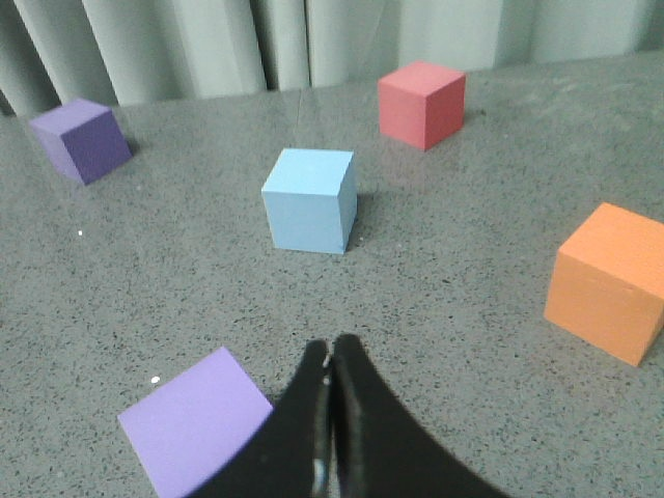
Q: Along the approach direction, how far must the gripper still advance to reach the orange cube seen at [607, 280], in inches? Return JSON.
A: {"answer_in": 6.5}
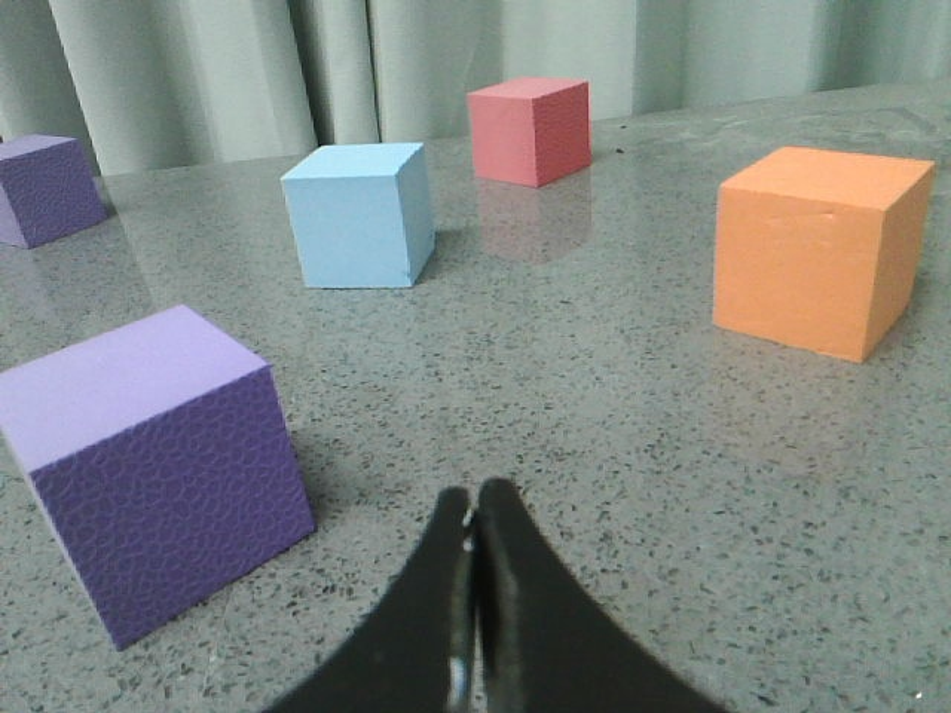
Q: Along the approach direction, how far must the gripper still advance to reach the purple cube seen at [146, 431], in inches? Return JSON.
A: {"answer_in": 2.5}
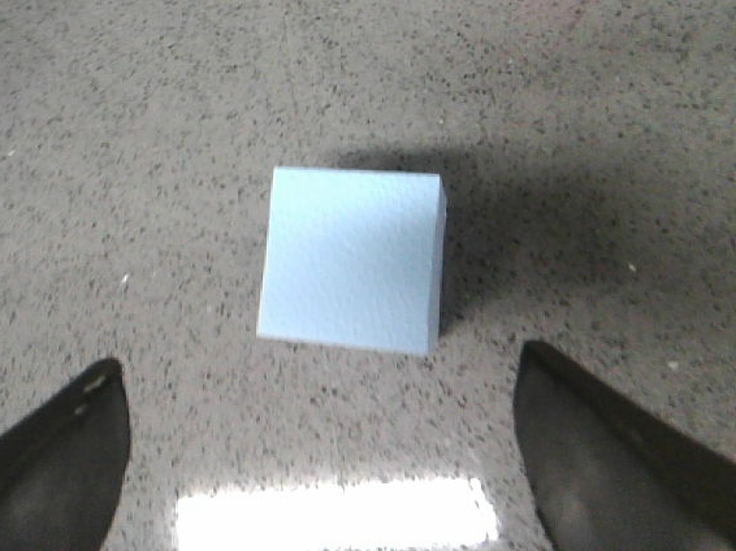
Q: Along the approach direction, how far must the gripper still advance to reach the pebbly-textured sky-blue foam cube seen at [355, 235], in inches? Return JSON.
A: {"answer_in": 4.3}
